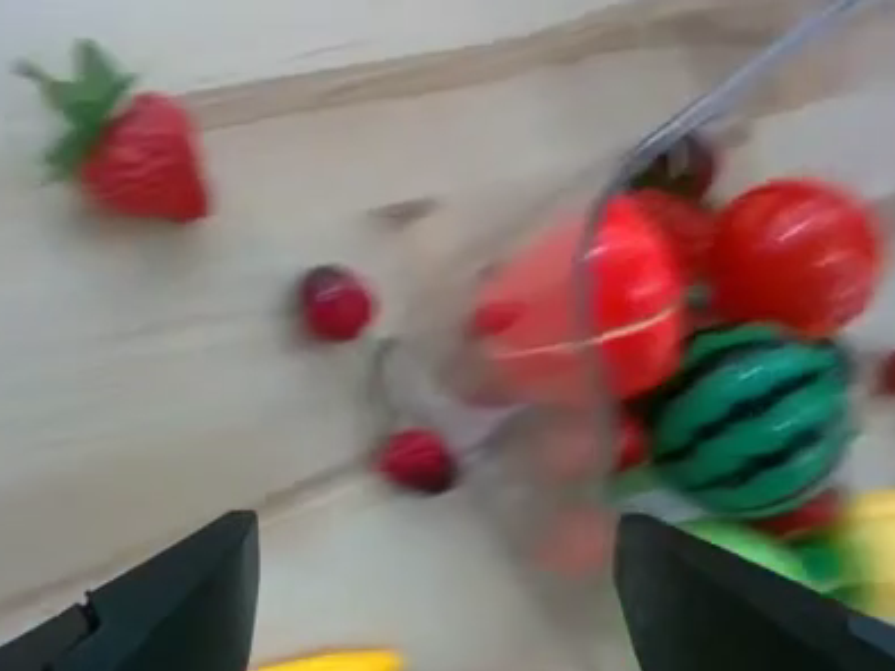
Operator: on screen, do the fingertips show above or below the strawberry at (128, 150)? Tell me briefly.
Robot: The fingertips appear below the strawberry at (128, 150) in the picture.
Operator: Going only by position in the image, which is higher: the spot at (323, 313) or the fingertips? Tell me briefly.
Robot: The spot at (323, 313) is higher in the image.
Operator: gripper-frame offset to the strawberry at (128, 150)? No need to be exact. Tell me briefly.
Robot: Looks like 70 mm to the left, 55 mm up and 90 mm forward.
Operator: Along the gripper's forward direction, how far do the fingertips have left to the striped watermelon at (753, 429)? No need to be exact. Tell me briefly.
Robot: It's 97 mm.
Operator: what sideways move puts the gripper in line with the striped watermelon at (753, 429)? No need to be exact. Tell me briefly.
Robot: It's 97 mm to the right.
